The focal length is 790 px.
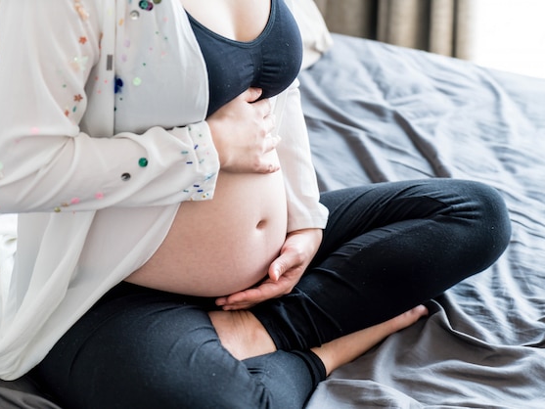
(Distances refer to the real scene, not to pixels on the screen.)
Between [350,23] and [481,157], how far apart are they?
52.5 inches

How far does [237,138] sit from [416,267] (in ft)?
1.15

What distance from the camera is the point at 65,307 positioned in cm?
104

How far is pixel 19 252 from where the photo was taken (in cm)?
106

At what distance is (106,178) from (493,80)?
136 cm

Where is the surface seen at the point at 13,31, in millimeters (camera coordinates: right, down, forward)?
(-282, -188, 858)

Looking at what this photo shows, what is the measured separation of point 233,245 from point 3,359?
337mm

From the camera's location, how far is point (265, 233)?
114 cm

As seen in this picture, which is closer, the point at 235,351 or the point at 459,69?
the point at 235,351

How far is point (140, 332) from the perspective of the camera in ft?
3.25

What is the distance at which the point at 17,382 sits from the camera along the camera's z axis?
1.05 metres

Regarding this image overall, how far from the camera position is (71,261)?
100cm

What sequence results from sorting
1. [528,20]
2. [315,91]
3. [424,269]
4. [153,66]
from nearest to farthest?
[153,66] < [424,269] < [315,91] < [528,20]

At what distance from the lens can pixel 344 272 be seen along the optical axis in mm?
1196

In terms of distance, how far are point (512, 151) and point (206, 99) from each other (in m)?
0.95

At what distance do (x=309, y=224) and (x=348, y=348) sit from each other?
0.20m

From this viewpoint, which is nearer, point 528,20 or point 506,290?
point 506,290

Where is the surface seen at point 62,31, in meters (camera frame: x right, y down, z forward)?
(-0.23, -0.19, 0.87)

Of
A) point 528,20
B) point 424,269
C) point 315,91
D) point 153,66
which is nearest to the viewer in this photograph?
point 153,66

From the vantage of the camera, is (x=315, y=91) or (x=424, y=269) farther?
(x=315, y=91)

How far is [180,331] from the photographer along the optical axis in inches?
39.7

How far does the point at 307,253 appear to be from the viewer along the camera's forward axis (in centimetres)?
121

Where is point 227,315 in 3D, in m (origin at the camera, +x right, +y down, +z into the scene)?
(-0.06, 0.16, 1.13)
